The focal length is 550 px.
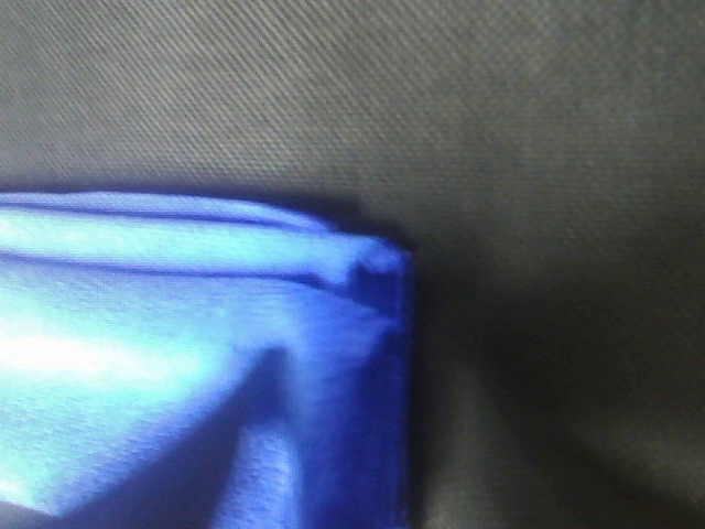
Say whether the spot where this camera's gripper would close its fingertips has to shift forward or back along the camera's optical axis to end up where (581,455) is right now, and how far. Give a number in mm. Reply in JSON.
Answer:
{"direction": "back", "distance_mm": 33}

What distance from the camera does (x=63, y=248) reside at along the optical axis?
0.156 meters

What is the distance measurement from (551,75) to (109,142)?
4.66 inches

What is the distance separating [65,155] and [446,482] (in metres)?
0.141

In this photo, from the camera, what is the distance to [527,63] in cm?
11.6

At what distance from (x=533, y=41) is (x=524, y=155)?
0.023m

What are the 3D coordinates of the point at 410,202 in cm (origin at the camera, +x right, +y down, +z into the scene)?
(1.4, -1.0, 13.2)

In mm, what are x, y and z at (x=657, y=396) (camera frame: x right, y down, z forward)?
(64, 31, 116)

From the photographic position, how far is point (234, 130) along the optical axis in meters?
0.144

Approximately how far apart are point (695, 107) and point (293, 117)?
0.087 metres

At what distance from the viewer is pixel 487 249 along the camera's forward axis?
0.127 metres

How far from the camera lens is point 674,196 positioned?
11.1 cm

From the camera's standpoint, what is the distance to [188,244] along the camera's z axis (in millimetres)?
141

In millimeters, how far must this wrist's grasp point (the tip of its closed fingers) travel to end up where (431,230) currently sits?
41

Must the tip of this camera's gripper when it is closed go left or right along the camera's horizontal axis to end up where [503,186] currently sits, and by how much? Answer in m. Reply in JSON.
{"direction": "right", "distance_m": 0.033}

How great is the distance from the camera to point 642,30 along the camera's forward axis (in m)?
0.107

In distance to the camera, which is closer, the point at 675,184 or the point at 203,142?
the point at 675,184

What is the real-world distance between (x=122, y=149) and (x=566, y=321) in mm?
125

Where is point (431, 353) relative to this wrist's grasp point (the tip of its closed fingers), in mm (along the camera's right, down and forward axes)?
(19, -5, 14)

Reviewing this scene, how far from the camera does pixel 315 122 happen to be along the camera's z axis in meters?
0.137

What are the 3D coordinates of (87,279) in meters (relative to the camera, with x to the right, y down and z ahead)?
(-0.072, 0.009, 0.150)

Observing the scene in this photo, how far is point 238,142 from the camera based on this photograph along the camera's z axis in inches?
5.66

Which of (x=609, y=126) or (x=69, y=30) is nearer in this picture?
(x=609, y=126)
